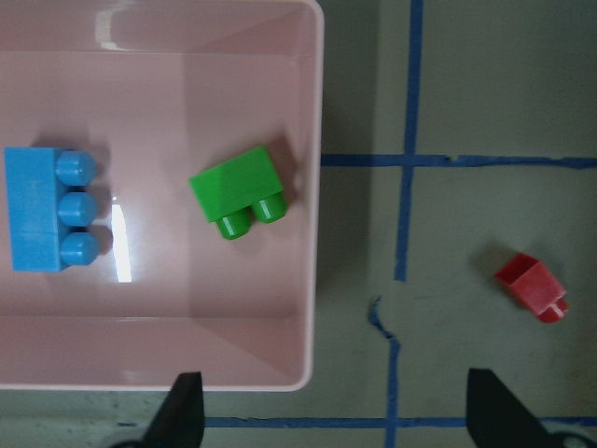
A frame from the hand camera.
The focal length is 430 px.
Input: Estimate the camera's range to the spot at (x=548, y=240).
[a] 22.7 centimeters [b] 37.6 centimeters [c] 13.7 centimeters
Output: b
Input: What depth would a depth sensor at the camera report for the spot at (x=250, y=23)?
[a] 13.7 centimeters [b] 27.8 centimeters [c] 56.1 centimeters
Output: b
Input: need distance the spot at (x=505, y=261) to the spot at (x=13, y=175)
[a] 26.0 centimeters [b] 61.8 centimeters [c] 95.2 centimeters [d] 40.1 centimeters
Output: d
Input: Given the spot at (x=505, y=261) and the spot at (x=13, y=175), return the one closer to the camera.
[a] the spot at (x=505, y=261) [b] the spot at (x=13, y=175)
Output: b
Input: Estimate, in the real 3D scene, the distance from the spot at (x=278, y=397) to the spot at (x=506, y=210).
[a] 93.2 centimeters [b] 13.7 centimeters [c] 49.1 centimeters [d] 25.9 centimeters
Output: d
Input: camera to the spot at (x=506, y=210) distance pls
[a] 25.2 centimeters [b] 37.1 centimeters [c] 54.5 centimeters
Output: b
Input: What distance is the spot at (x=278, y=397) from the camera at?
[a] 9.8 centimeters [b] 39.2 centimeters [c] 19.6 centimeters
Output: b
